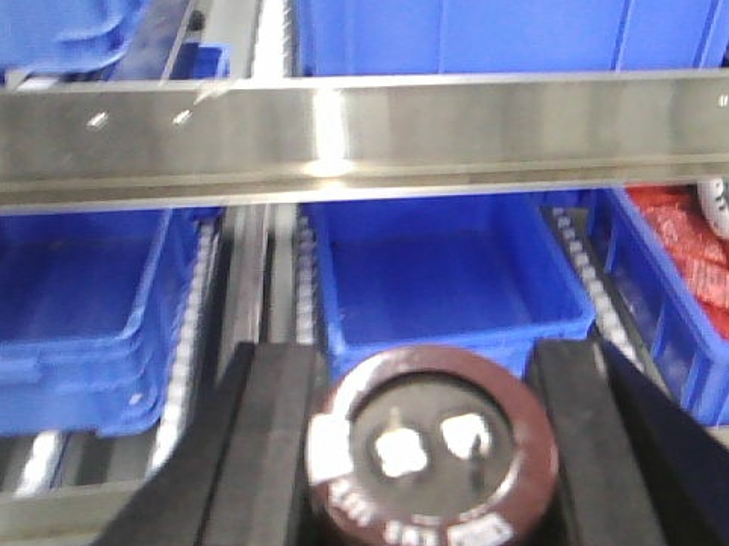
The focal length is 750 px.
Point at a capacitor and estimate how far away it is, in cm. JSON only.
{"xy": [433, 443], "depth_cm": 9.2}
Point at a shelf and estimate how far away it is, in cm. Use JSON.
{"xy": [392, 144], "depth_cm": 55.5}
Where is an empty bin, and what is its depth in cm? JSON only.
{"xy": [433, 273], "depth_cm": 107.9}
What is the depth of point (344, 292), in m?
1.051
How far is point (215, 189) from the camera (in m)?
0.562
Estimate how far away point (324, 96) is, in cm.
52.4
